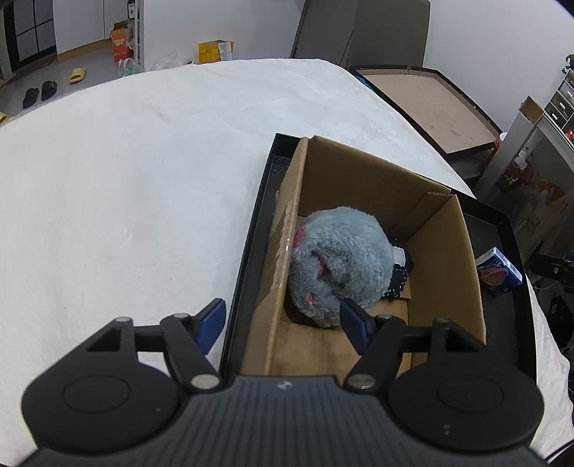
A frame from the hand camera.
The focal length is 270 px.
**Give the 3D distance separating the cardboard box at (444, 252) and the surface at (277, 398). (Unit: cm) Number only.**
21.5

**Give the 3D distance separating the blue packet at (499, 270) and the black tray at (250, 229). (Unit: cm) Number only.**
31.2

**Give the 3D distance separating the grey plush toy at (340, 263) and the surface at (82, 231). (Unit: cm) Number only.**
25.9

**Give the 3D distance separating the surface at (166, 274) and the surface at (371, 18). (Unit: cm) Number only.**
82.8

